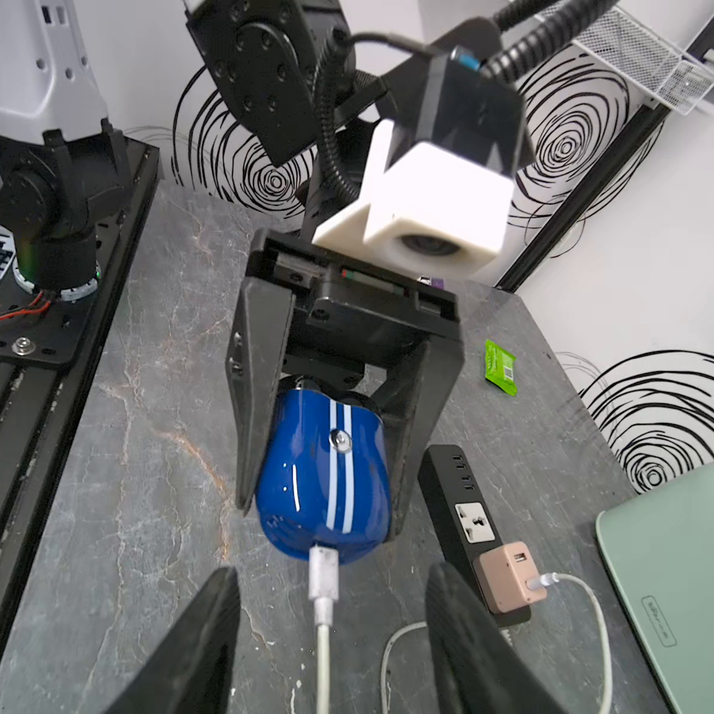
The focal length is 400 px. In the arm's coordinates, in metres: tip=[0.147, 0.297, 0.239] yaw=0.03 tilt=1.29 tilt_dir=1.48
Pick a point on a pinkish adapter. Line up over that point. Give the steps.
Pinkish adapter: pixel (509, 571)
Where the gripper would land: (195, 712)
Gap right in the picture ≈ 0.213 m
Gap up in the picture ≈ 0.083 m
Picture right, in the arm's axes = (cos(yaw), sin(yaw)) = (cos(0.03), sin(0.03)) = (1.000, 0.030)
Picture up, in the arm's axes = (-sin(yaw), cos(yaw)) = (-0.030, 1.000)
Move = gap right × picture right + gap up × picture up = 0.213 × (1.000, 0.030) + 0.083 × (-0.030, 1.000) = (0.211, 0.089) m
Target = tip + move = (0.147, 0.297) + (0.211, 0.089) = (0.358, 0.386) m
Distance to move = √(0.211² + 0.089²) = 0.229 m
Lined up to begin with (within 0.02 m)? 0.229 ≥ 0.02, so no
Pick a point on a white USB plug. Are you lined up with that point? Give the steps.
White USB plug: pixel (323, 573)
Where the gripper would land: (195, 712)
Gap right in the picture ≈ 0.011 m
Gap up in the picture ≈ 0.016 m
Picture right, in the arm's axes = (cos(yaw), sin(yaw)) = (cos(0.03), sin(0.03)) = (1.000, 0.030)
Picture up, in the arm's axes = (-sin(yaw), cos(yaw)) = (-0.030, 1.000)
Move = gap right × picture right + gap up × picture up = 0.011 × (1.000, 0.030) + 0.016 × (-0.030, 1.000) = (0.011, 0.016) m
Target = tip + move = (0.147, 0.297) + (0.011, 0.016) = (0.158, 0.313) m
Distance to move = √(0.011² + 0.016²) = 0.019 m
Lined up (within 0.02 m)? 0.019 < 0.02, so yes
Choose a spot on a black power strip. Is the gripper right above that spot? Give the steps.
Black power strip: pixel (454, 495)
Where the gripper would land: (195, 712)
Gap right in the picture ≈ 0.209 m
Gap up in the picture ≈ 0.162 m
Picture right, in the arm's axes = (cos(yaw), sin(yaw)) = (cos(0.03), sin(0.03)) = (1.000, 0.030)
Picture up, in the arm's axes = (-sin(yaw), cos(yaw)) = (-0.030, 1.000)
Move = gap right × picture right + gap up × picture up = 0.209 × (1.000, 0.030) + 0.162 × (-0.030, 1.000) = (0.204, 0.168) m
Target = tip + move = (0.147, 0.297) + (0.204, 0.168) = (0.351, 0.465) m
Distance to move = √(0.204² + 0.168²) = 0.264 m
Lined up (within 0.02 m)? 0.264 ≥ 0.02, so no
